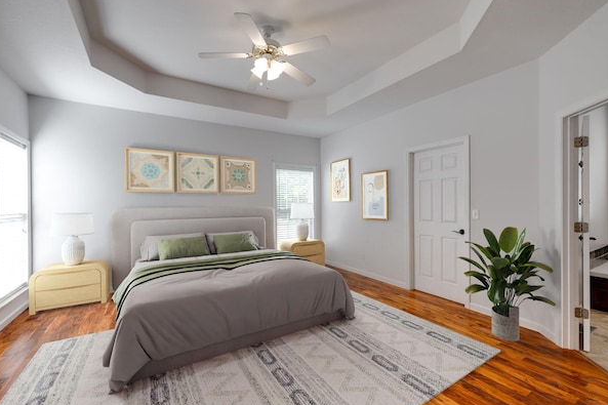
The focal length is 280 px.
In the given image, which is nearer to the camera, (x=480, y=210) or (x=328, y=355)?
(x=328, y=355)

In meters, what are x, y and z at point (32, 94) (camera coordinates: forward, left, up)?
(3.52, 3.43, 1.36)

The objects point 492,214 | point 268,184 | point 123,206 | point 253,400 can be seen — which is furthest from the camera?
point 268,184

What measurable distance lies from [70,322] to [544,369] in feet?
14.5

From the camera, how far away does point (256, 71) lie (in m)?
2.73

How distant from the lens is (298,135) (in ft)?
18.4

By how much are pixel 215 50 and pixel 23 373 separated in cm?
329

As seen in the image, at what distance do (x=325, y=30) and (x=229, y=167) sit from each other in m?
2.78

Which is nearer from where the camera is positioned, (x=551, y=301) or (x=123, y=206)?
(x=551, y=301)

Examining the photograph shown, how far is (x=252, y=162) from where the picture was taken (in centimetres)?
504

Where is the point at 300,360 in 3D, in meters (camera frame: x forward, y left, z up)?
(2.25, 0.03, -1.27)

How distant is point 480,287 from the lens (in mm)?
2690

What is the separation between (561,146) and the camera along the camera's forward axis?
248 cm

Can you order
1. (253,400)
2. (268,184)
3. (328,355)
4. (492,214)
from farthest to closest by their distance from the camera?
(268,184)
(492,214)
(328,355)
(253,400)

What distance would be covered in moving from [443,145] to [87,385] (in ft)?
14.0

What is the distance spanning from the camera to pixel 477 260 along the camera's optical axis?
3.32 metres

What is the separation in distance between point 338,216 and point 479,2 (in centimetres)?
380

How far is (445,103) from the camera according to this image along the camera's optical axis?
3.64m

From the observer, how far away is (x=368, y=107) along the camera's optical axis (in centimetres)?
408

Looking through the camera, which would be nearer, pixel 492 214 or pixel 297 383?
pixel 297 383

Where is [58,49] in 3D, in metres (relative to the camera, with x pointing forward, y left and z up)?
(2.50, 2.19, 1.36)

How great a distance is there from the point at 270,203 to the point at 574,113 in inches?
162

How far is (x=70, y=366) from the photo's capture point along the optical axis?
2149 mm
